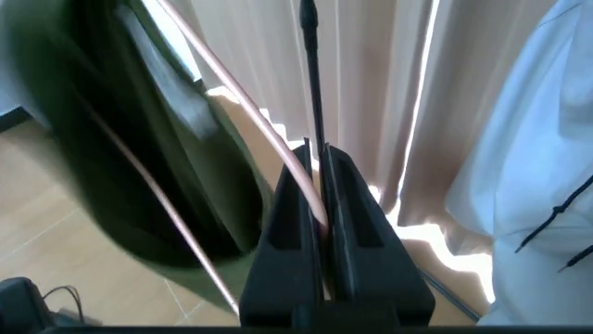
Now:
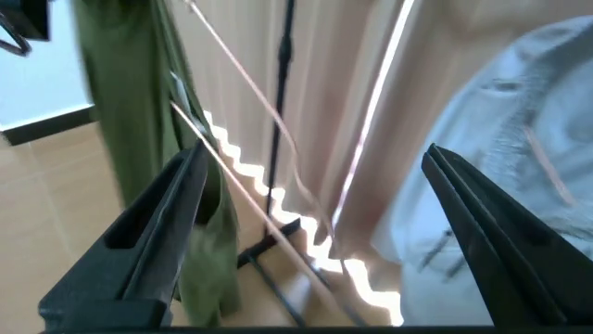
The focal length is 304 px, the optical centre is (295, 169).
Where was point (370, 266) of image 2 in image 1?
[447, 229]
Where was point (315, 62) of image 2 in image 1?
[347, 16]
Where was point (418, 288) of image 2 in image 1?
[520, 272]
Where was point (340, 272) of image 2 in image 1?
[414, 239]
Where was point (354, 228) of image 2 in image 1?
[423, 192]
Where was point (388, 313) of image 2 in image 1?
[478, 277]
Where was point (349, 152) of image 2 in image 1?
[407, 111]
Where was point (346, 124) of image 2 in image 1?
[397, 80]
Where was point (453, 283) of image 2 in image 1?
[572, 273]
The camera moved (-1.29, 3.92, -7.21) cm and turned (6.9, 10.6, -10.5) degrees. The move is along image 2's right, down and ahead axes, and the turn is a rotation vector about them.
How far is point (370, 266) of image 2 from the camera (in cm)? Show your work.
Same point in image 1: (447, 229)
Lens distortion: small
Corrected for the turn = (447, 229) rotated by (-6.9, -10.6, 10.5) degrees = (370, 284)
Shift in y = 284 - 266 = 18 px
Pixels from centre = 284 - 169 = 115 px
Depth = (focal length * move down - pixels from centre * move ahead) / shift = (304 * 3.92 - 115 * (-7.21)) / 18 = (1191.68 - (-829.15)) / 18 = 2020.83 / 18 = 112.3 cm
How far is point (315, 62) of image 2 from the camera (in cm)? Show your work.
Same point in image 1: (347, 16)
Lens distortion: small
Corrected for the turn = (347, 16) rotated by (-6.9, -10.6, 10.5) degrees = (311, 68)
Shift in y = 68 - 62 = 6 px, too small to triangulate
Depth by eye: about 81.9 cm
